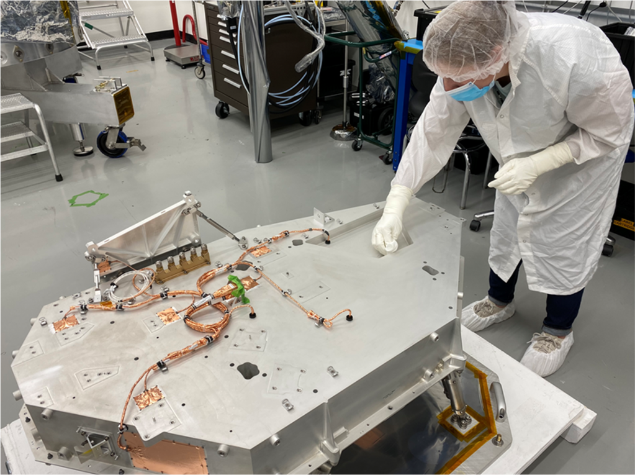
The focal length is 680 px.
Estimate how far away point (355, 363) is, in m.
1.761
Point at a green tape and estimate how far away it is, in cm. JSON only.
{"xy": [87, 203], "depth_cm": 361.9}
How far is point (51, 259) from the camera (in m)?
3.121
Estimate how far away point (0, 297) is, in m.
2.872
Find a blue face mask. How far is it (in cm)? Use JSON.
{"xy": [468, 92], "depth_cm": 195.1}
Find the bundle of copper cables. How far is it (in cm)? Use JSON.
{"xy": [195, 309], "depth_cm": 188.0}
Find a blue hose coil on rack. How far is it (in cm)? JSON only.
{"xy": [282, 95], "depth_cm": 425.6}
